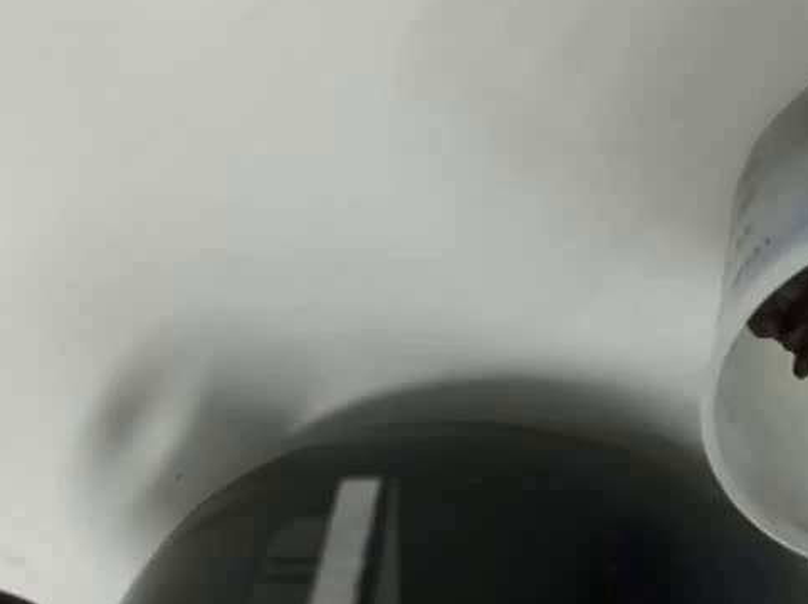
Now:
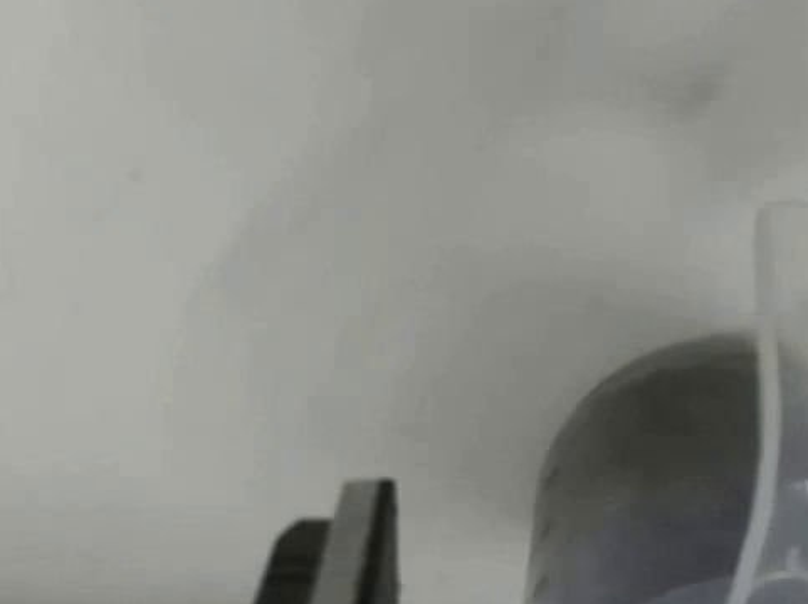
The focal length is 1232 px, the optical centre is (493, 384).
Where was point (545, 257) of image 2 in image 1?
out of view
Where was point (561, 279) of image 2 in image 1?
out of view
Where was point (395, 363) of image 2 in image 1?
[606, 73]
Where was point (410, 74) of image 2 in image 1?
out of view
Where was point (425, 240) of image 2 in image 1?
out of view
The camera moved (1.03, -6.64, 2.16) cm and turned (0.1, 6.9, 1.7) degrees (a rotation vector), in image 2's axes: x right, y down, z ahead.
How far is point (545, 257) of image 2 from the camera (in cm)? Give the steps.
In image 1: out of view, so can't triangulate
Estimated depth ≈ 24.5 cm
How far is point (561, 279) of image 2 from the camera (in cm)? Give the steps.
In image 1: out of view, so can't triangulate
Estimated depth ≈ 24.7 cm
